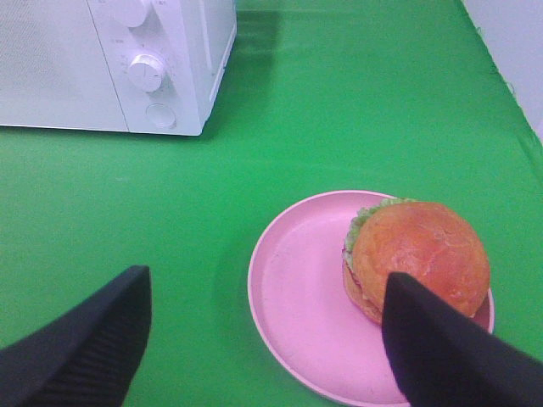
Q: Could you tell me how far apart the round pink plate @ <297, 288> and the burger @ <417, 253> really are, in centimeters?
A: 12.5 centimeters
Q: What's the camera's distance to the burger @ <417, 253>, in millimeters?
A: 307 millimeters
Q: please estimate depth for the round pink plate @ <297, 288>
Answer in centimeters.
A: 39.1 centimeters
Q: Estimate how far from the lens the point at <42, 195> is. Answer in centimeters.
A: 48.6 centimeters
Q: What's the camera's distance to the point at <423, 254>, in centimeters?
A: 30.5 centimeters
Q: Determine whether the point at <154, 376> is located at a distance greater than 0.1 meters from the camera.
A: yes
